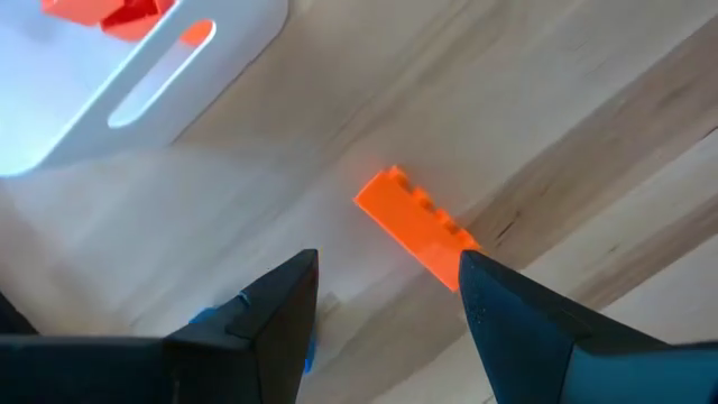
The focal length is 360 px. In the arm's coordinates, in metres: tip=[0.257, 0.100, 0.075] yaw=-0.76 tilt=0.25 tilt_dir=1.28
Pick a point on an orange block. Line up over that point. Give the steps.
Orange block: at (417, 228)
Going straight down, the gripper lands at: (398, 230)
Offset right in the picture ≈ 0.009 m
Offset up in the picture ≈ 0.001 m
Picture right, in the arm's axes = (cos(yaw), sin(yaw)) = (cos(-0.76), sin(-0.76)) = (0.725, -0.689)
Picture up, in the arm's axes = (-sin(yaw), cos(yaw)) = (0.689, 0.725)
Move = offset right × picture right + offset up × picture up = 0.009 × (0.725, -0.689) + 0.001 × (0.689, 0.725) = (0.007, -0.005) m
Target = tip + move = (0.257, 0.100) + (0.007, -0.005) = (0.264, 0.095) m
Length of the move = √(0.007² + (-0.005)²) = 0.009 m
Lined up before moving (within 0.02 m)? 0.009 < 0.02, so yes
